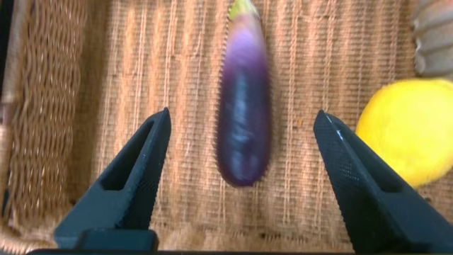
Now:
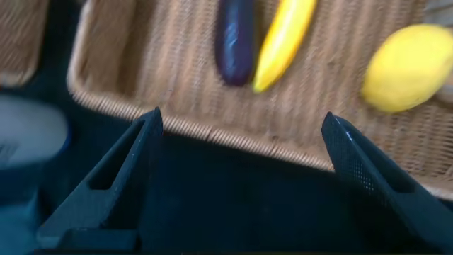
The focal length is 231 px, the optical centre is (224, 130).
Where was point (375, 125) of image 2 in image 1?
hidden
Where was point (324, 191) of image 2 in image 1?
out of view
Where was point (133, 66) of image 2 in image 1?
[86, 166]
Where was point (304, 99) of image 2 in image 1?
[293, 178]
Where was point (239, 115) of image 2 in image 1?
[217, 208]
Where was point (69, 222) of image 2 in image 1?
on the gripper
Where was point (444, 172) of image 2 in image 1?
out of view
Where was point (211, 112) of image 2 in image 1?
[182, 210]
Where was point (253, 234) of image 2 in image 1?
out of view
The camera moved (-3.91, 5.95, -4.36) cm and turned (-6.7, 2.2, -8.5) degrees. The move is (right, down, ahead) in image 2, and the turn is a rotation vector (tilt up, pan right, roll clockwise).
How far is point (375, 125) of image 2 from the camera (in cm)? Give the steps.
Match in image 1: hidden, so can't triangulate
Estimated depth ≈ 24.4 cm
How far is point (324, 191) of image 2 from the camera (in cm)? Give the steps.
Match in image 1: out of view, so can't triangulate
Estimated depth ≈ 25.9 cm
